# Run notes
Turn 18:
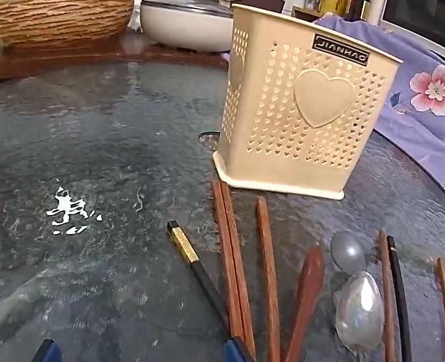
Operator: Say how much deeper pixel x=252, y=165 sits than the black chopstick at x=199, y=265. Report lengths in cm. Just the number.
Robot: 9
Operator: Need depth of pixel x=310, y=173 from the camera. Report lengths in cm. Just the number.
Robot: 31
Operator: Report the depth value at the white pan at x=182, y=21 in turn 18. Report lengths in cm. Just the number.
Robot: 75
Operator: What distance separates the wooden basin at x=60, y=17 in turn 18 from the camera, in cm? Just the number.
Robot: 63
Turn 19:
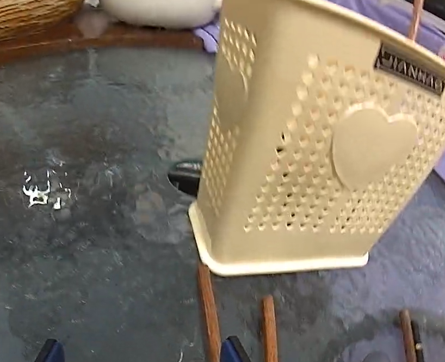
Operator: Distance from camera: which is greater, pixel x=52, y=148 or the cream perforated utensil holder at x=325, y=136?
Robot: pixel x=52, y=148
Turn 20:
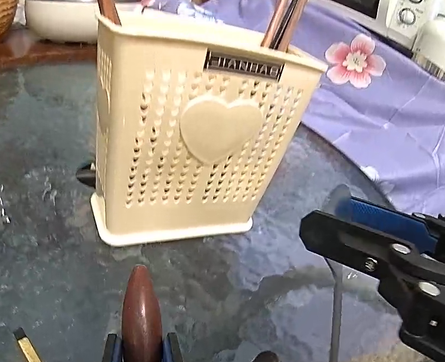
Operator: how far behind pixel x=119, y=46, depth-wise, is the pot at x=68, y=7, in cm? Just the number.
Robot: 44
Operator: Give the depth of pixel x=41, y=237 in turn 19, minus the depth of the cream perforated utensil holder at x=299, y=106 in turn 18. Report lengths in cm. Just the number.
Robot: -8
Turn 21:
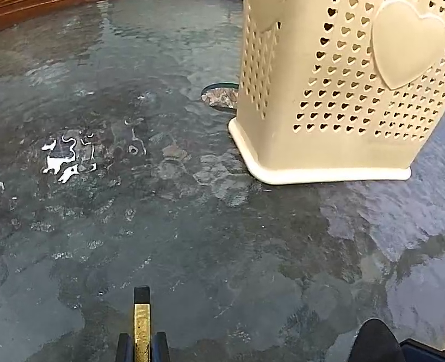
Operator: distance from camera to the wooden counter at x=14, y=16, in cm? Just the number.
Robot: 47
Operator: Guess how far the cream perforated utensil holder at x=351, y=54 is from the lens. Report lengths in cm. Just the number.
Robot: 14
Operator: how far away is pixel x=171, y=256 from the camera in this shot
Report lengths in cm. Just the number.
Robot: 15
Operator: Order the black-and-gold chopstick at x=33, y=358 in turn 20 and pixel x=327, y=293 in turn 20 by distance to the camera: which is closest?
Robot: black-and-gold chopstick at x=33, y=358 in turn 20
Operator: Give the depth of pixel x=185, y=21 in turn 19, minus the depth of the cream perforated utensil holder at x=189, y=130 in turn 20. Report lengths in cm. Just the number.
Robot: 47
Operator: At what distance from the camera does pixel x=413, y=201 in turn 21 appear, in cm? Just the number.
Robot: 22
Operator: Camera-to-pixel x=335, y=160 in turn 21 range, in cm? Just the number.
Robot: 20
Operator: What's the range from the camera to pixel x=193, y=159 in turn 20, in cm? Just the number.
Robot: 22
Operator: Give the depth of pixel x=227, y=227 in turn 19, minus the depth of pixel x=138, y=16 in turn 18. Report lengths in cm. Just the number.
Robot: -80
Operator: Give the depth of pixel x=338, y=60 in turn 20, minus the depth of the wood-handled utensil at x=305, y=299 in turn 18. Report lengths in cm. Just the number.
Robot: 63
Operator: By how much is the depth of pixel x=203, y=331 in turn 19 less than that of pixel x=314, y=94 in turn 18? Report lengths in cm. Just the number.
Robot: 10
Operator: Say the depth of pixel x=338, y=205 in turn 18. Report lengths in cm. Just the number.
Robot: 33
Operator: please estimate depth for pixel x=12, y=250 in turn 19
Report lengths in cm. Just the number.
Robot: 17
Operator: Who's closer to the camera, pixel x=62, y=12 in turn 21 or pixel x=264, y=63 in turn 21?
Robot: pixel x=264, y=63 in turn 21
